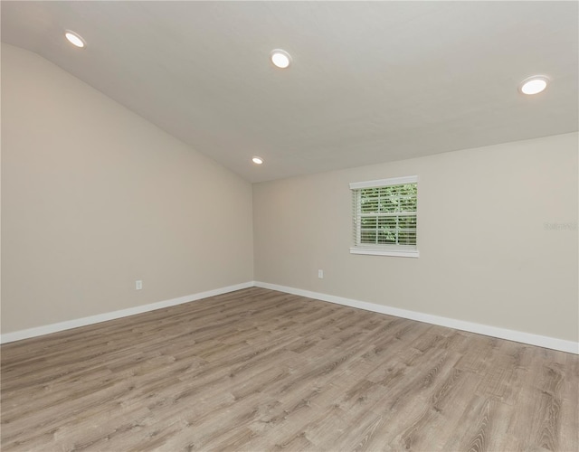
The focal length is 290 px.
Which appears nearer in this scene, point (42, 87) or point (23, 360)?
point (23, 360)

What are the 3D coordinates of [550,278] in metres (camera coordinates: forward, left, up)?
(2.81, -2.51, -0.51)

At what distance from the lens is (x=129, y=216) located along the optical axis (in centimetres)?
399

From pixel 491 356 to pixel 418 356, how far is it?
2.15 ft

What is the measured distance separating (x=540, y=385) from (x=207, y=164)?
15.7ft

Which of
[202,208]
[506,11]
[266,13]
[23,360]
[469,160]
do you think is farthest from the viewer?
[202,208]

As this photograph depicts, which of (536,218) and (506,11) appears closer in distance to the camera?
(506,11)

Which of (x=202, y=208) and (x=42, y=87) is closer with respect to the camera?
(x=42, y=87)

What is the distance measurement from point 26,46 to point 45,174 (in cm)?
136

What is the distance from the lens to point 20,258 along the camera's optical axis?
3.13 m

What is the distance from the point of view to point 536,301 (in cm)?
288

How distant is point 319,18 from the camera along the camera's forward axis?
1994 millimetres

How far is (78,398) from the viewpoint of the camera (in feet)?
6.80

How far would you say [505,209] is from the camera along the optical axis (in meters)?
3.04

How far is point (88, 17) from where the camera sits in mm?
2496

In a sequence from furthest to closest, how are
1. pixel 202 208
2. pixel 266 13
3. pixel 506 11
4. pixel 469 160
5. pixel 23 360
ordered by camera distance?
pixel 202 208 → pixel 469 160 → pixel 23 360 → pixel 266 13 → pixel 506 11

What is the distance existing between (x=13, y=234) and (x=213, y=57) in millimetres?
2801

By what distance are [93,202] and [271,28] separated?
3.01 m

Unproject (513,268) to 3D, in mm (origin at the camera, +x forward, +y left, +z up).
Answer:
(3002, -2300, -441)

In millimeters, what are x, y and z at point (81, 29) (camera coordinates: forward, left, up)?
(2666, 1894, 1795)

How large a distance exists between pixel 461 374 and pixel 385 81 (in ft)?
8.16

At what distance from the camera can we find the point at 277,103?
3.06 meters

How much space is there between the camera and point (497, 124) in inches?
109
